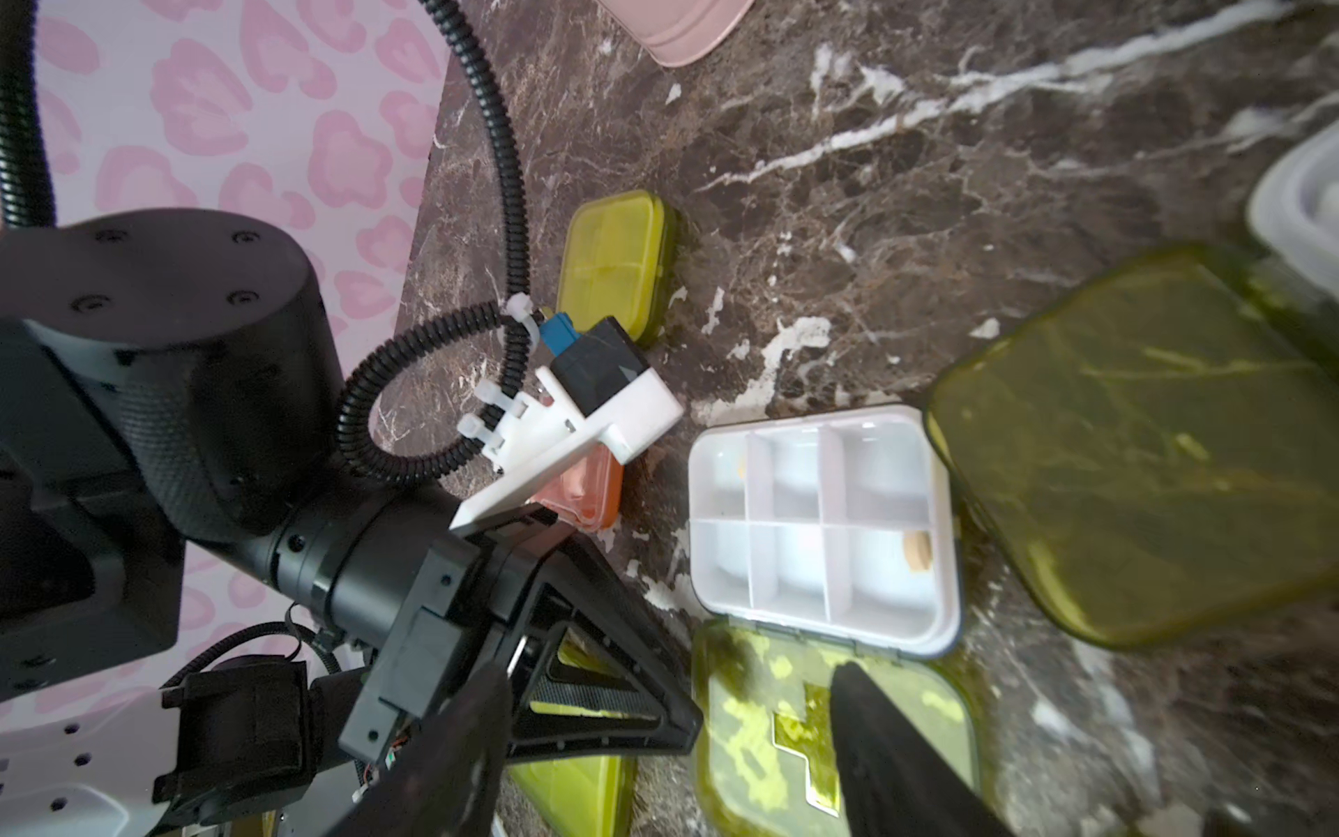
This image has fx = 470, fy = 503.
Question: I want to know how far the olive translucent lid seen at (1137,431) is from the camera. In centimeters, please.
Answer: about 12 centimeters

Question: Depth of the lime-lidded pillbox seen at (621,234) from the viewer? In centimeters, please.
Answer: about 23 centimeters

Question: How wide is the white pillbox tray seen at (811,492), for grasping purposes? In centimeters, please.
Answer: about 9 centimeters

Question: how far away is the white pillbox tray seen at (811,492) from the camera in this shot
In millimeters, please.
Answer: about 155 millimeters

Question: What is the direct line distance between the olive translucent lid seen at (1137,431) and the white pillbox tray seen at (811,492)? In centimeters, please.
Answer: about 8 centimeters

